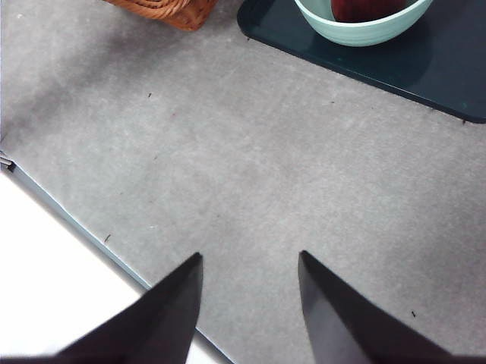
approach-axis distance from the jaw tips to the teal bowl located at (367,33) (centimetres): 18
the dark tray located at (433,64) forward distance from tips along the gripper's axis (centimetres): 19
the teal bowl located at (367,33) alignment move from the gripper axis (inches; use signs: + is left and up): [-3, 3]
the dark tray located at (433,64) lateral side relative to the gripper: right
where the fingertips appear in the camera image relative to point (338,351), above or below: above
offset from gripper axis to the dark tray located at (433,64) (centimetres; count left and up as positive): [-15, 6]
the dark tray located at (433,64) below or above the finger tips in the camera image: above
